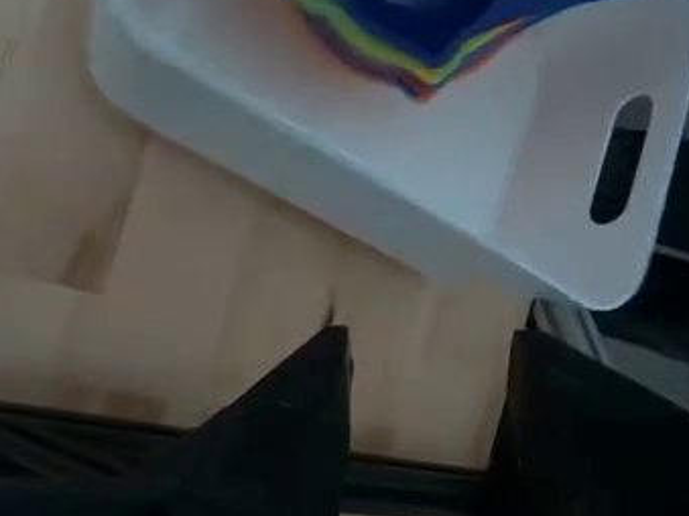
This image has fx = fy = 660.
- the white basket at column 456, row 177 horizontal side vs hand: Right
- forward distance from fingertips along the approach axis to the white basket: 8.3 inches
